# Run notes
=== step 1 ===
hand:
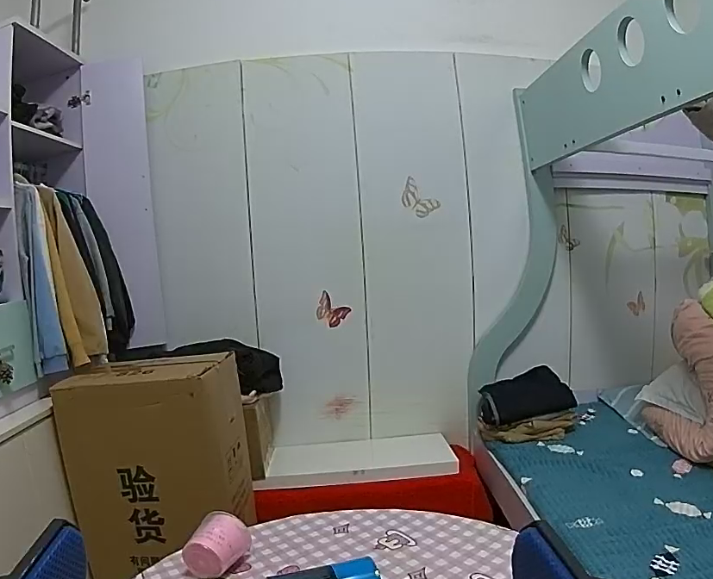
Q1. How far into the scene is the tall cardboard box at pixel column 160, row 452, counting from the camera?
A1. 1.18 m, roughly.

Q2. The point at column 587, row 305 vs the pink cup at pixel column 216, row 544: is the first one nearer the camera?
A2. no

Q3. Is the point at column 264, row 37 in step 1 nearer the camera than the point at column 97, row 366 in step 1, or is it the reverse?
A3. The point at column 97, row 366 in step 1.

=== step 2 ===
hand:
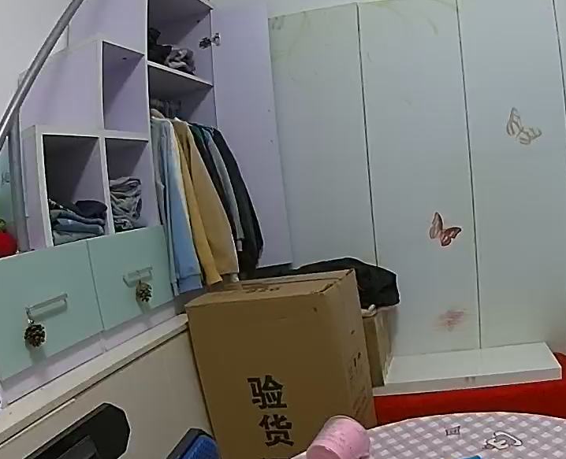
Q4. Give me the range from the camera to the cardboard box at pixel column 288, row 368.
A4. Somewhere near 1.28 m.

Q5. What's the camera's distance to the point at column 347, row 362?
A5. 1.29 m from the camera.

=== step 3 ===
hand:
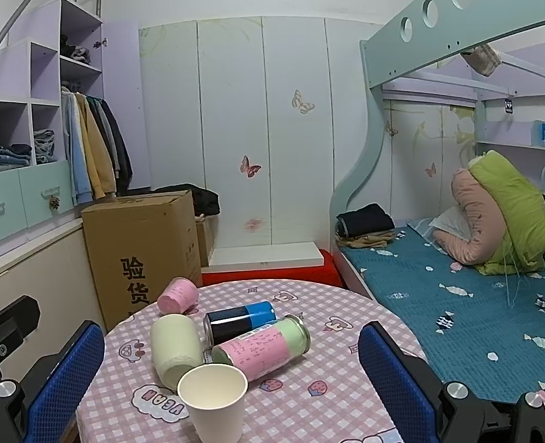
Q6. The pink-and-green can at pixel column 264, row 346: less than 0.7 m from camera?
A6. yes

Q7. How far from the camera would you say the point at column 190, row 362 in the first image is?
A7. Somewhere near 1.36 m.

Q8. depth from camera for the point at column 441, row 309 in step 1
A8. 1.93 m.

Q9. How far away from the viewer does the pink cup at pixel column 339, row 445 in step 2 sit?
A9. Around 0.57 m.

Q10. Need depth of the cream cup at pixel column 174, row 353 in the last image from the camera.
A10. That's 0.38 m.

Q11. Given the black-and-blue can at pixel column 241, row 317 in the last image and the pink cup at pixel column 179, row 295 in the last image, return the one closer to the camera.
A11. That's the black-and-blue can.

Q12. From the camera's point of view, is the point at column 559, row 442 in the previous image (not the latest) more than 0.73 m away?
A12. no

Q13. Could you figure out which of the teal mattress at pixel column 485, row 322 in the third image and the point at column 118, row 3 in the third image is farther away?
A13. The more distant is the point at column 118, row 3 in the third image.

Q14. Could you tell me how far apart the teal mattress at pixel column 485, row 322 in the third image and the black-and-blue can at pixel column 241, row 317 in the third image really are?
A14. Around 0.96 m, point to point.

